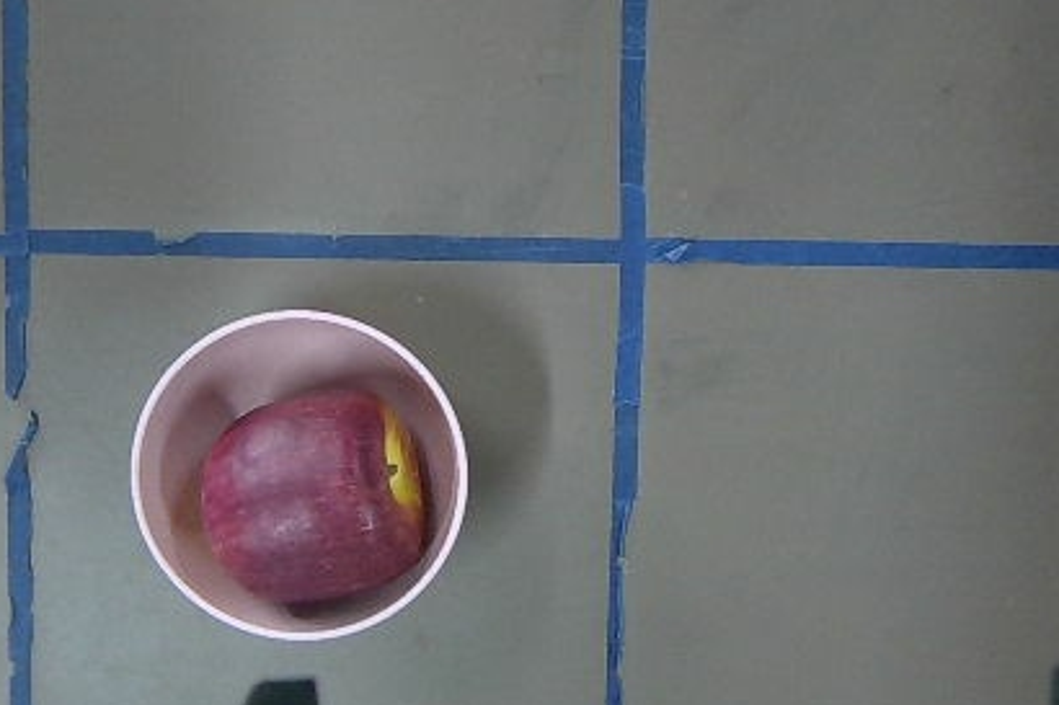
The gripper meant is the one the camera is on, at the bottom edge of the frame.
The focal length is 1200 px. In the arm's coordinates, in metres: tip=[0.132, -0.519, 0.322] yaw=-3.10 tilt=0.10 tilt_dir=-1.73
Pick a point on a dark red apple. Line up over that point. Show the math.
Dark red apple: pixel (311, 491)
Spot straight below the gripper: (612, 405)
Offset right in the image ≈ -0.107 m
Offset up in the image ≈ -0.019 m
Image right, in the arm's axes = (cos(yaw), sin(yaw)) = (cos(-3.10), sin(-3.10)) = (-0.999, -0.042)
Image up, in the arm's axes = (-sin(yaw), cos(yaw)) = (0.042, -0.999)
Move = offset right × image right + offset up × image up = -0.107 × (-0.999, -0.042) + (-0.019) × (0.042, -0.999) = (0.106, 0.023) m
Goal = tip + move = (0.132, -0.519) + (0.106, 0.023) = (0.238, -0.496) m
Distance to move = √(0.106² + 0.023²) = 0.108 m
Lined up before moving (within 0.02 m)? 0.108 ≥ 0.02, so no
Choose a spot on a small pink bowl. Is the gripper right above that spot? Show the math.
Small pink bowl: pixel (264, 357)
Spot straight below the gripper: (612, 405)
Offset right in the image ≈ -0.135 m
Offset up in the image ≈ 0.025 m
Image right, in the arm's axes = (cos(yaw), sin(yaw)) = (cos(-3.10), sin(-3.10)) = (-0.999, -0.042)
Image up, in the arm's axes = (-sin(yaw), cos(yaw)) = (0.042, -0.999)
Move = offset right × image right + offset up × image up = -0.135 × (-0.999, -0.042) + 0.025 × (0.042, -0.999) = (0.136, -0.019) m
Goal = tip + move = (0.132, -0.519) + (0.136, -0.019) = (0.268, -0.538) m
Distance to move = √(0.136² + (-0.019)²) = 0.137 m
Lined up (within 0.02 m)? 0.137 ≥ 0.02, so no
